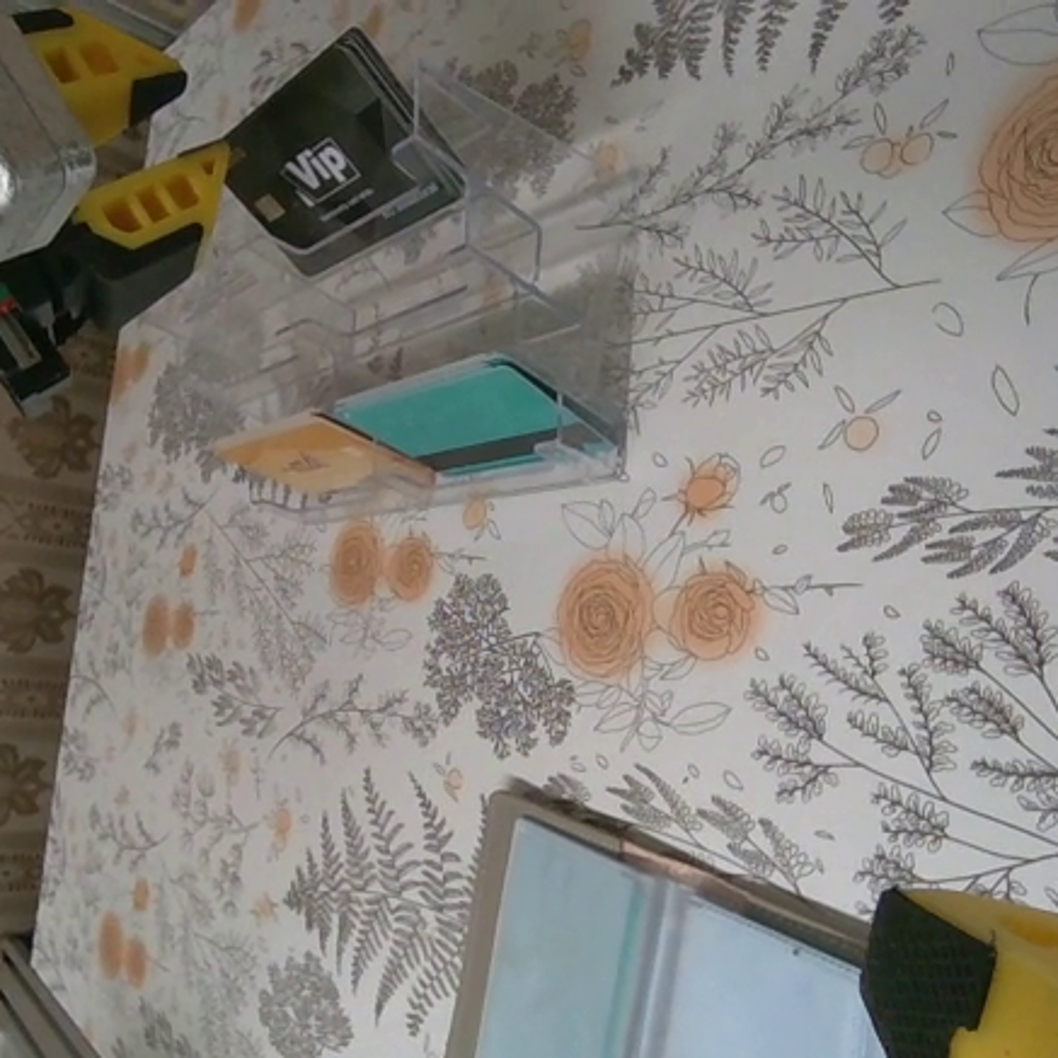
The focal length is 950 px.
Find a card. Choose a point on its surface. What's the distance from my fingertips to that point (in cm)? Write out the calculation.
Where the fingertips would meet: pixel (406, 940), depth ≈ 9.3 cm
Card: pixel (330, 168), depth ≈ 30.4 cm
Forward = object depth - fingertip depth = 30.4 - 9.3 = 21.1 cm
Right of the fingertips ≈ -2.2 cm
Down from the fingertips ≈ -16.8 cm
Distance = sqrt(forward^2 + right^2 + down^2) = sqrt(21.1^2 + (-2.2)^2 + (-16.8)^2) = 27.1 cm
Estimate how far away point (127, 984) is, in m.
0.568
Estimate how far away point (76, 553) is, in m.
0.774
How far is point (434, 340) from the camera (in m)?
0.402
